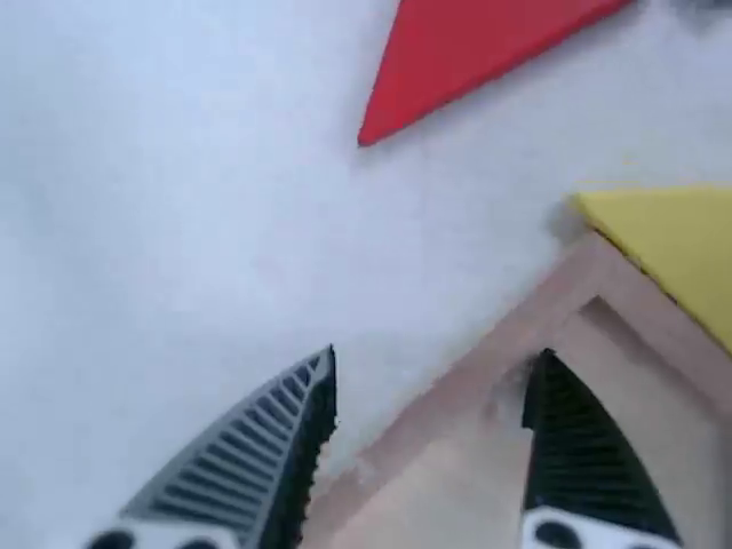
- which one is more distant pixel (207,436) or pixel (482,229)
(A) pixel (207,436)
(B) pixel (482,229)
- (B)
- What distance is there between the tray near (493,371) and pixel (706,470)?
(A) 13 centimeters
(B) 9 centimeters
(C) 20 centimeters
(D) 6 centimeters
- (D)
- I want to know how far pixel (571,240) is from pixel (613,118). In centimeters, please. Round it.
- 3 centimeters
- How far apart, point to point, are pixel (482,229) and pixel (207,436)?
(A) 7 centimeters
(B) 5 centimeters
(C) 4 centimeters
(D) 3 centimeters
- (A)
